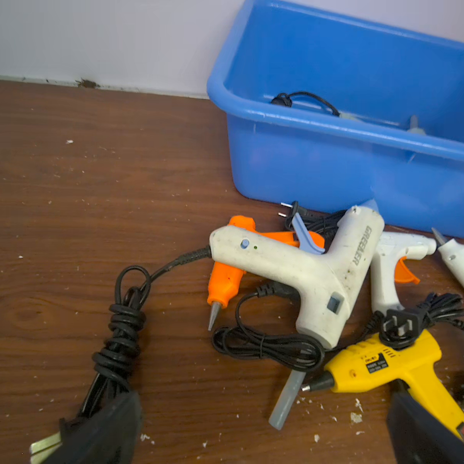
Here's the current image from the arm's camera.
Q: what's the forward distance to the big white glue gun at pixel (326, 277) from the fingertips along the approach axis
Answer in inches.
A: 5.2 in.
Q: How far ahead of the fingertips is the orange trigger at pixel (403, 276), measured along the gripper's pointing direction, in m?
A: 0.184 m.
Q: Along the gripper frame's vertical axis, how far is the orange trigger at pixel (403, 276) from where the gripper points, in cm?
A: 6.8 cm down.
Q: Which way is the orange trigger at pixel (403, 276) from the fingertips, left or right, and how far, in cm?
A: 16.2 cm right.
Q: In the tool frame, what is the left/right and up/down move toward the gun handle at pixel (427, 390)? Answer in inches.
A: 5.5 in right, 4.1 in down.
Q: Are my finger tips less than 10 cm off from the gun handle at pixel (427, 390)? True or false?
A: False.
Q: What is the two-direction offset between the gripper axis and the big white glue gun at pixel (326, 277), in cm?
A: 6.0 cm right, 3.7 cm down.
